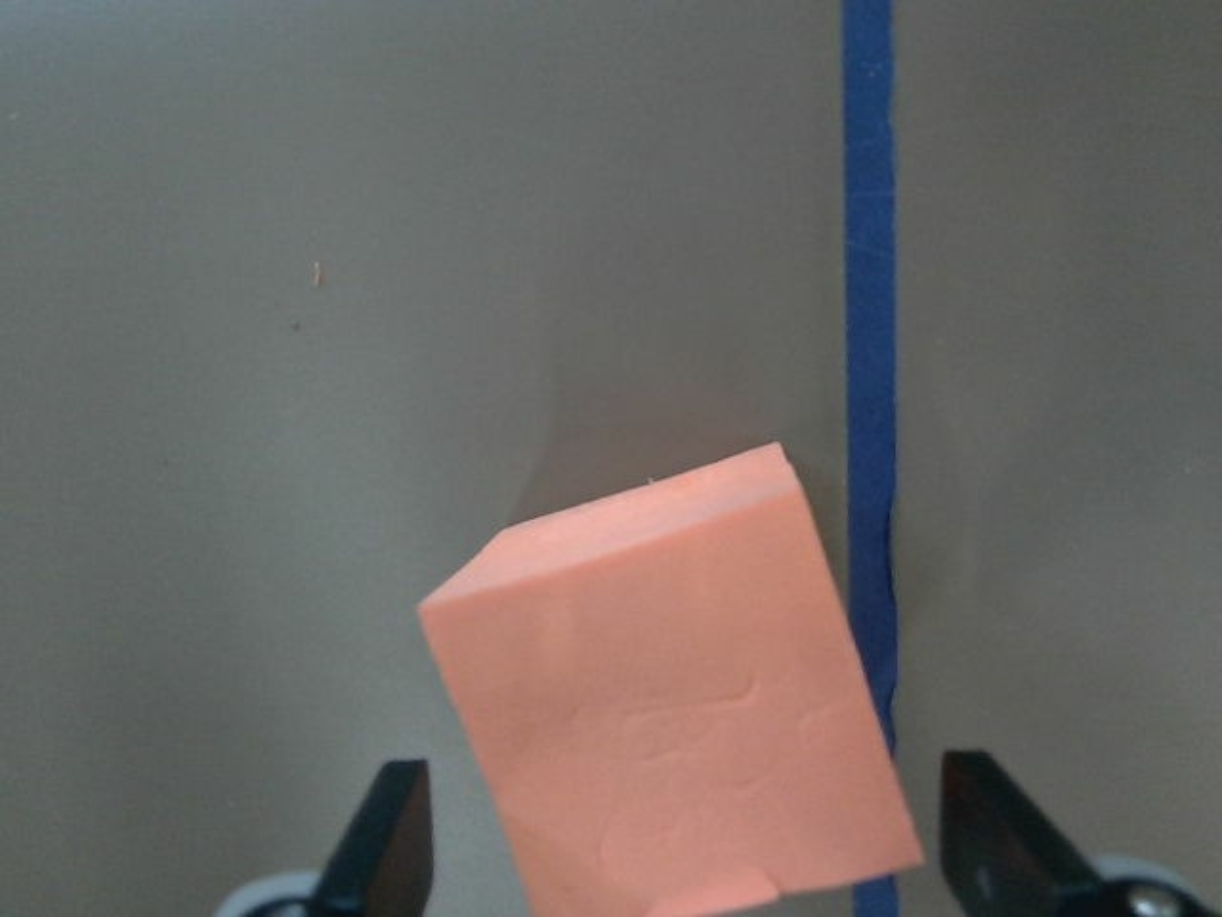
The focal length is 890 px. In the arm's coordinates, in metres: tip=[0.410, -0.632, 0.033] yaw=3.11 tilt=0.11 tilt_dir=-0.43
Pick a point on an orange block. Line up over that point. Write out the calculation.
Orange block: at (652, 667)
Spot straight below the gripper: (681, 780)
Error right in the picture ≈ -0.003 m
Error up in the picture ≈ 0.028 m
Picture right, in the arm's axes = (cos(yaw), sin(yaw)) = (cos(3.11), sin(3.11)) = (-1.000, 0.032)
Picture up, in the arm's axes = (-sin(yaw), cos(yaw)) = (-0.032, -1.000)
Move = error right × picture right + error up × picture up = -0.003 × (-1.000, 0.032) + 0.028 × (-0.032, -1.000) = (0.002, -0.028) m
New position = tip + move = (0.410, -0.632) + (0.002, -0.028) = (0.412, -0.660) m
Distance to move = √(0.002² + (-0.028)²) = 0.028 m
Lined up already (within 0.02 m)? 0.028 ≥ 0.02, so no
